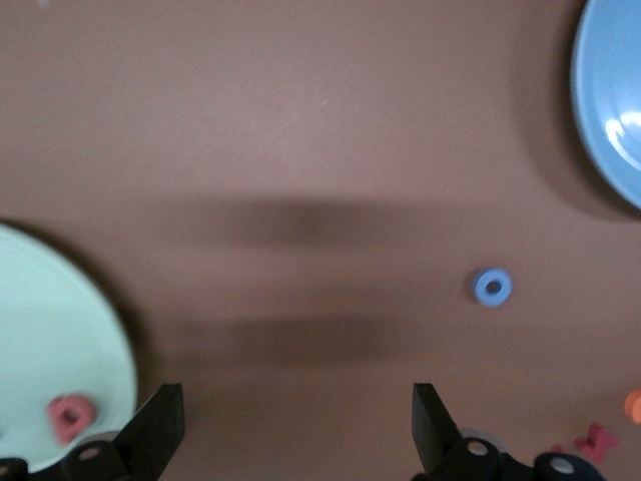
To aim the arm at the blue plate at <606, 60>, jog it 18 cm to the right and 17 cm up.
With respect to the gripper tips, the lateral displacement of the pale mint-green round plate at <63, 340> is 16 cm to the left.
